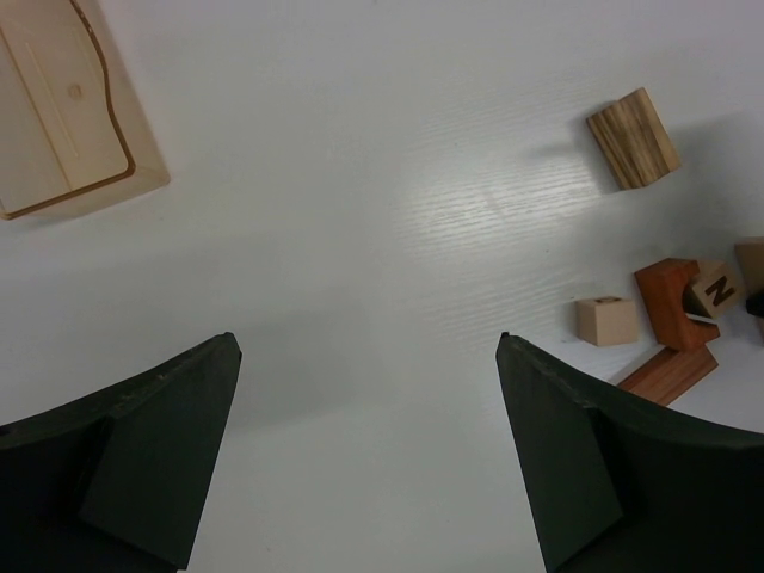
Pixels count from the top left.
(1) How close are the fingertips to the flat pale wooden tray at (60, 108), distance-wise?
[a] 0.297 m
[b] 1.157 m
[c] 0.735 m
[d] 0.467 m
Solution: [a] 0.297 m
(2) How big is the sideways gap from the hand to the striped tan block at (633, 137), and which way?
[a] right: 0.173 m
[b] left: 0.173 m
Solution: [a] right: 0.173 m
